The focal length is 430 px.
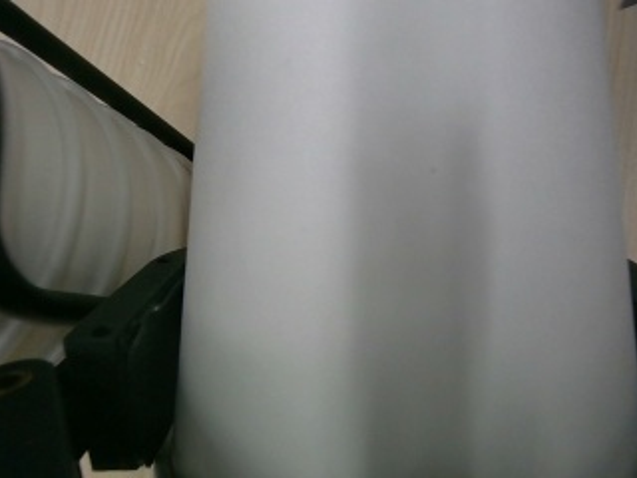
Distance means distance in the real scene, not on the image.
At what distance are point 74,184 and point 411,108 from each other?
68 mm

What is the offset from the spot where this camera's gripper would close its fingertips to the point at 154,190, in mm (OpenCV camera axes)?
(-59, -20, 3)

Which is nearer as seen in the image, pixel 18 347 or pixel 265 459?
pixel 265 459

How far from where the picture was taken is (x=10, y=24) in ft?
0.31

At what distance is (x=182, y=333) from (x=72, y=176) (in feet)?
0.13

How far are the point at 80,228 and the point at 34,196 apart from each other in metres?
0.01

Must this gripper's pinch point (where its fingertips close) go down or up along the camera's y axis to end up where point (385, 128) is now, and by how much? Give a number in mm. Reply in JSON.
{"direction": "up", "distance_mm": 22}

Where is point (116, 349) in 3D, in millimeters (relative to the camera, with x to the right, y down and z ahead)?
(-28, 16, 62)

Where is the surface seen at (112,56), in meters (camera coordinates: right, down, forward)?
(-0.112, -0.100, 0.241)

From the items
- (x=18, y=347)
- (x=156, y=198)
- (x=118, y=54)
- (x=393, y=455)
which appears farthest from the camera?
(x=118, y=54)

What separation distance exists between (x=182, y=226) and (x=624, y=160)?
0.549 ft

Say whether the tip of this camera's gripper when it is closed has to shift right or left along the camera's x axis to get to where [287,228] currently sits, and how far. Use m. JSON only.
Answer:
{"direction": "left", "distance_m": 0.020}

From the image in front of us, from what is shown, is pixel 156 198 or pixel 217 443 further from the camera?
pixel 156 198

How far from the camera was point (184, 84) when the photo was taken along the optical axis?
8.86 inches

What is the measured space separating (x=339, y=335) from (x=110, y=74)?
0.24 meters

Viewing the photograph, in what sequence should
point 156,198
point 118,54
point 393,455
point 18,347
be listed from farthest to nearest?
point 118,54 → point 156,198 → point 18,347 → point 393,455

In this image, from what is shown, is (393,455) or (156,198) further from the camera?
(156,198)

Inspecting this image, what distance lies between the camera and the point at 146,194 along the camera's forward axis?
0.11 meters

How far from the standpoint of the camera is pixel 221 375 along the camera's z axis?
63mm

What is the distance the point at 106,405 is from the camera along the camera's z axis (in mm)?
65

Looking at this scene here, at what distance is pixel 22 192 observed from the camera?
77 mm

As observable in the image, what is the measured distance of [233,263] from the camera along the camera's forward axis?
0.06 m

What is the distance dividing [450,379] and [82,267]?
0.07 meters

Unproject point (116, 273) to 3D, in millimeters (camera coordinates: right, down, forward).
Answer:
(-44, 8, 98)

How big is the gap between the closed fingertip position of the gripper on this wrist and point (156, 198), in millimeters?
61

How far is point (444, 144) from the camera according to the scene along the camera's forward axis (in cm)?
5.6

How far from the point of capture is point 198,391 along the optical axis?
0.217ft
